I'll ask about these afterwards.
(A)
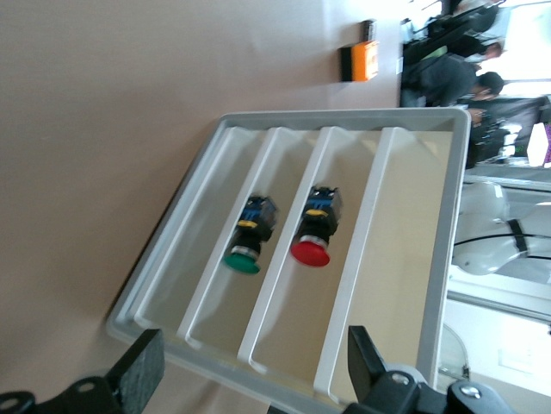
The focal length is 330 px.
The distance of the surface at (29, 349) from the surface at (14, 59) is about 223 millimeters.
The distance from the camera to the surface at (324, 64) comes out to 689 millimeters.
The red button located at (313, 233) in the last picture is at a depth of 316 millimeters.
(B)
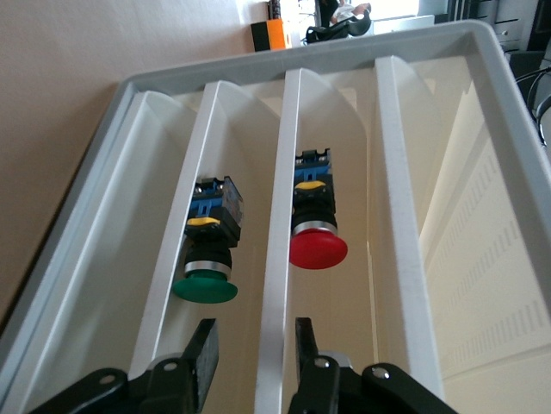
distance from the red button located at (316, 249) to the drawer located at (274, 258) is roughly 31 millimeters
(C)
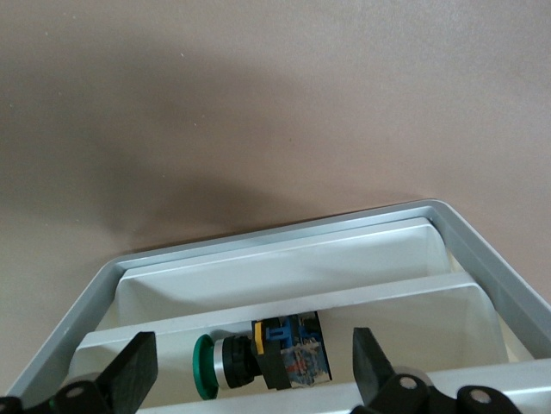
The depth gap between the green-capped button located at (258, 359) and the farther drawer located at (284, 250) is 77 millimeters.
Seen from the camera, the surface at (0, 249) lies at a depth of 293 millimeters.
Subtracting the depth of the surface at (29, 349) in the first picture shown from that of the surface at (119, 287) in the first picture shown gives 68 millimeters.
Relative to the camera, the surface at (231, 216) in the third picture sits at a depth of 271 millimeters.
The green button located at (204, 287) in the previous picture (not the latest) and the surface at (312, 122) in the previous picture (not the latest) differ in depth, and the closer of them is the green button located at (204, 287) in the previous picture (not the latest).
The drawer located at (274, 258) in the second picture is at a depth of 178 millimeters.
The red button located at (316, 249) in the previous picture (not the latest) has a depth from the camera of 197 millimeters.
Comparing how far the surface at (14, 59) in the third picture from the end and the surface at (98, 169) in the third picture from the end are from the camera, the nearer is the surface at (14, 59) in the third picture from the end.
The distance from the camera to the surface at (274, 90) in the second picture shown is 269 millimeters.
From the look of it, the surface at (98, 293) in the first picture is 315 millimeters from the camera.
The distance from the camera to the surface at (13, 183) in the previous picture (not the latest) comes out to 192 millimeters.
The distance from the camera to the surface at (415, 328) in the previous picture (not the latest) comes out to 145 millimeters.
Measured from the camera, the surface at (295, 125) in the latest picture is 233 millimeters away.
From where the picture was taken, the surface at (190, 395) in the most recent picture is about 217 millimeters away.
